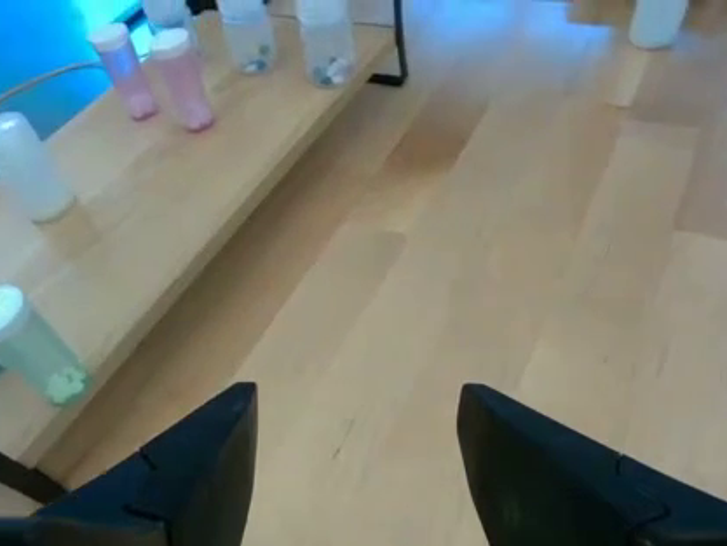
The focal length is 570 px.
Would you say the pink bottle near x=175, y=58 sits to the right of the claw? no
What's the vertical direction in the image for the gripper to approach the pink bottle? up
